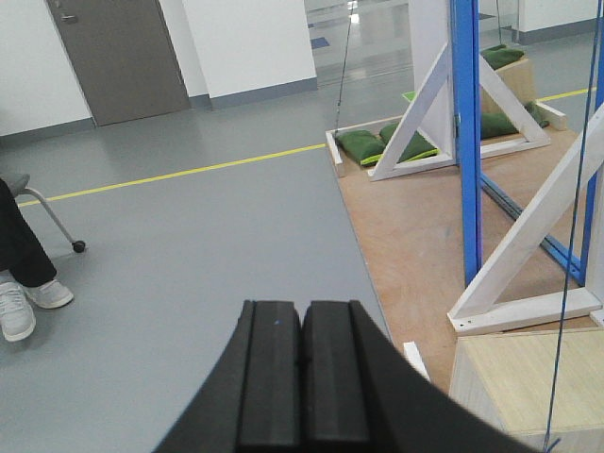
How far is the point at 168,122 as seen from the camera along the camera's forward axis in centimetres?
413.9

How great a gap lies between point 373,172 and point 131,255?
1.181m

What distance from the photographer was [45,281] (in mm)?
1833

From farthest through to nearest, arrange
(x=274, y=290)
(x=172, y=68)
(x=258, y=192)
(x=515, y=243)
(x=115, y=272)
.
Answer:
(x=172, y=68)
(x=258, y=192)
(x=115, y=272)
(x=274, y=290)
(x=515, y=243)

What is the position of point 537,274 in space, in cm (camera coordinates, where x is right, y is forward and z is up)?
(72.2, 144.4, -19.6)

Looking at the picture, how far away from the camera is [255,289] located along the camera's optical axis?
169.3 centimetres

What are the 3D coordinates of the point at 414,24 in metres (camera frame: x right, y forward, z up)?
(0.577, 2.408, 0.955)

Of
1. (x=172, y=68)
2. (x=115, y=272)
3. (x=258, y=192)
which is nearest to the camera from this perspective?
(x=115, y=272)

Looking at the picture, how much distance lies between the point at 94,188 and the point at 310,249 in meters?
1.778

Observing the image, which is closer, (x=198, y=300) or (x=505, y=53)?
(x=198, y=300)

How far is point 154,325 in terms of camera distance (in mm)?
1622

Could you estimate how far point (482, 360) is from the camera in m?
0.835

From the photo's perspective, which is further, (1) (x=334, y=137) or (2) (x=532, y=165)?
(1) (x=334, y=137)

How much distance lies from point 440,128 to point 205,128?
80.17 inches

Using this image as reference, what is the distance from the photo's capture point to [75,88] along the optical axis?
4.301 m

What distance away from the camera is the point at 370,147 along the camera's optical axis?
2408 millimetres

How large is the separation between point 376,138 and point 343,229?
854mm

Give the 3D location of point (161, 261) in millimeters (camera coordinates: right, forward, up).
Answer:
(-598, 2000, -220)

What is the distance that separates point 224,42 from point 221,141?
3.609 feet

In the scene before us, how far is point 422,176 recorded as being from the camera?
219.5 centimetres

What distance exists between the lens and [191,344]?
4.895ft

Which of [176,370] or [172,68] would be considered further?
[172,68]

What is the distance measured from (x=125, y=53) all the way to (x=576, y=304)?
406.7 cm
